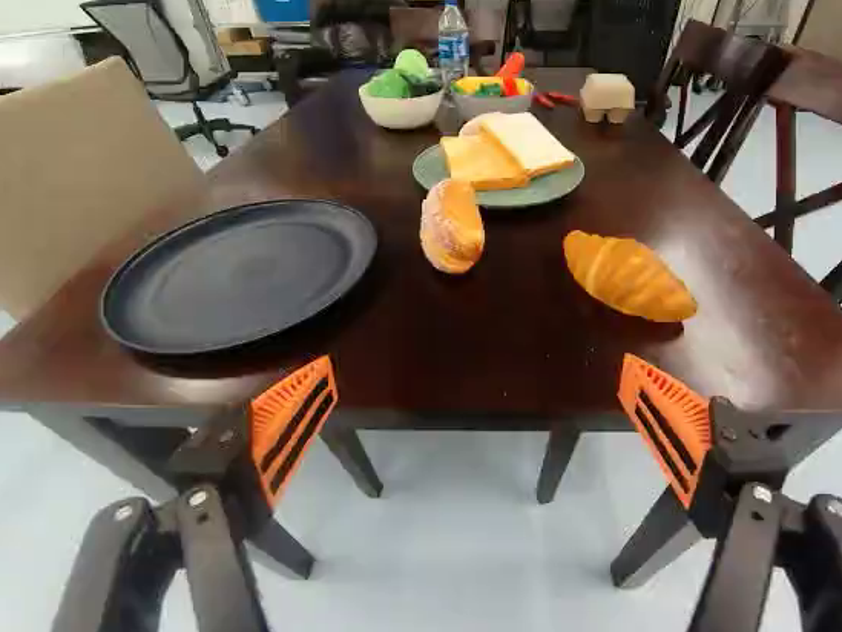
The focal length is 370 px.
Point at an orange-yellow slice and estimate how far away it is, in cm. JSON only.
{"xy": [483, 164], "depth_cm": 52.5}
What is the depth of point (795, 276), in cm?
37.8
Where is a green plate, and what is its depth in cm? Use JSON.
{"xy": [509, 198], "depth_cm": 50.2}
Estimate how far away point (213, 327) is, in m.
0.322
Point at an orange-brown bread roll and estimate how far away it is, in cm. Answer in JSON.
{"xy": [453, 226], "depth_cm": 35.5}
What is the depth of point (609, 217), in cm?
47.5
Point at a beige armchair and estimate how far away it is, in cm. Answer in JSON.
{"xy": [80, 172], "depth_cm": 62.3}
